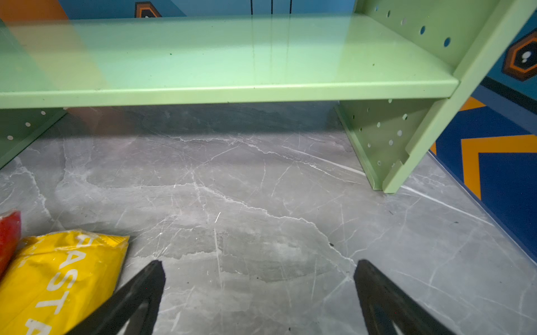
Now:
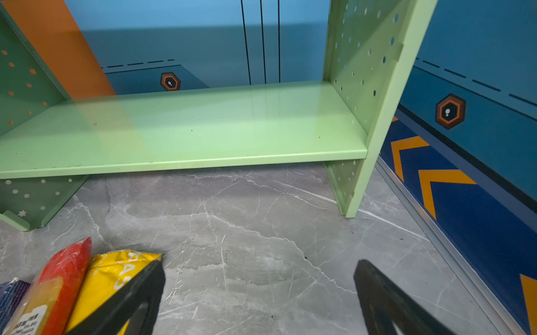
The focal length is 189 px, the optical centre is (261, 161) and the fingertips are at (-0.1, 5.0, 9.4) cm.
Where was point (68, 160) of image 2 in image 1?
out of view
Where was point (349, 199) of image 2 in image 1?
[396, 166]
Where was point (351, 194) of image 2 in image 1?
[401, 159]
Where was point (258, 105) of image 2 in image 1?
[261, 31]
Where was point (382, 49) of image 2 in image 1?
out of view
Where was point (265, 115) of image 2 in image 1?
[271, 41]
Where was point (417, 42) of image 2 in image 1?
out of view
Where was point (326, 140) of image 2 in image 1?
[385, 67]
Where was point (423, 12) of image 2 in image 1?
out of view
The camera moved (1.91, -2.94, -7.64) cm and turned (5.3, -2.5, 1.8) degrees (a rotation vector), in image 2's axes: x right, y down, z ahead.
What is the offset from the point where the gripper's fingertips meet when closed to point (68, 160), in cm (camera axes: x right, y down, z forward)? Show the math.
Same point in image 1: out of view, so can't triangulate
Depth by eye ≈ 21.9 cm
Right of the camera = (x - centre x) · depth / focal length = (68 - 261) · 21.9 / 189 = -22.4 cm
Down from the camera = (y - centre y) · depth / focal length = (160 - 161) · 21.9 / 189 = -0.1 cm
Offset = (right, down, depth) - fingertips = (-22.4, -0.1, 21.9) - (-0.1, 5.0, 9.4) = (-22.3, -5.1, 12.5) cm
Would closing now pinch that exact spot? no
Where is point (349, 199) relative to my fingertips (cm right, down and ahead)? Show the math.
Same point in image 1: (396, 166)
Lens distortion: small
Without the rotation = (396, 166) rotated by (-5.3, 2.5, -1.8) degrees = (410, 179)
Shift in x = 410 - 349 = 61 px
Pixels from centre = 410 - 261 = 149 px
Depth = (focal length · move right - pixels from centre · move ahead) / shift = (189 · 1.91 - 149 · (-7.64)) / 61 = (360.99 - (-1138.36)) / 61 = 1499.35 / 61 = 24.6 cm
Right of the camera ≈ 11.5 cm
Down from the camera ≈ 4.6 cm
Offset = (right, down, depth) - fingertips = (11.5, 4.6, 24.6) - (-0.1, 5.0, 9.4) = (11.6, -0.4, 15.2) cm
Would closing now pinch that exact spot? no
